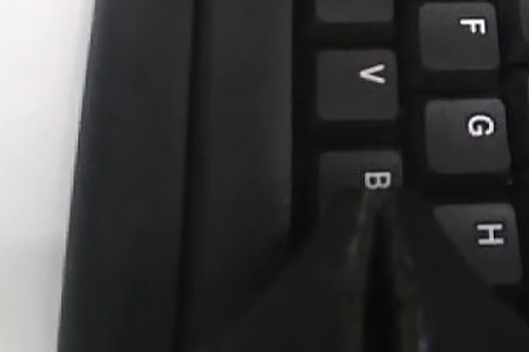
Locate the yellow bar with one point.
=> No yellow bar in view, so I can't say.
How far must I translate sideways so my jaws align with the space bar at (244, 123) in cm?
=> About 2.3 centimetres to the left, I think.
